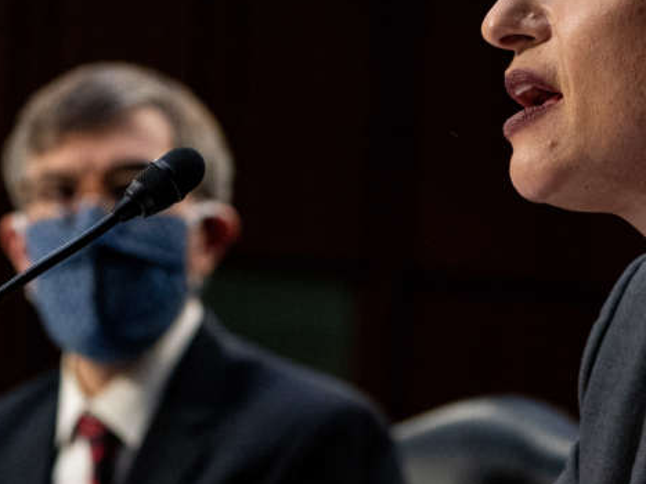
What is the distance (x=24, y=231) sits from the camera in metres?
7.08

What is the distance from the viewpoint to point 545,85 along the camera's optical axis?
12.3 feet

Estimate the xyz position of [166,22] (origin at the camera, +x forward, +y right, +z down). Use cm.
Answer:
(1202, -45, -64)

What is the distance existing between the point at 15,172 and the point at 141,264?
49cm

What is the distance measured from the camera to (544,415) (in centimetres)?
594

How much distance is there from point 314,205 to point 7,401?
15.6 feet

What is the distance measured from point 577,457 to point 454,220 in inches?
337

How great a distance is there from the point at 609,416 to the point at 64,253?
31.9 inches

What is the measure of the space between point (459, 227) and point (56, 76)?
58.2 inches

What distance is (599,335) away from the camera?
414cm

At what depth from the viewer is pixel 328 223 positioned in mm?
12234

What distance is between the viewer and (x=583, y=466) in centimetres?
384

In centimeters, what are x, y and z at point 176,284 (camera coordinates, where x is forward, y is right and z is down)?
(695, -25, 7)

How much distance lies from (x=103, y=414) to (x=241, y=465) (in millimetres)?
438

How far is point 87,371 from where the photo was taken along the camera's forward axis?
23.1ft

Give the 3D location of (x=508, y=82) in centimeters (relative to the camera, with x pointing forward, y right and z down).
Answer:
(389, 18, -15)

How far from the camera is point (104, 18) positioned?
469 inches

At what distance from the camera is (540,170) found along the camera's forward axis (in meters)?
3.69
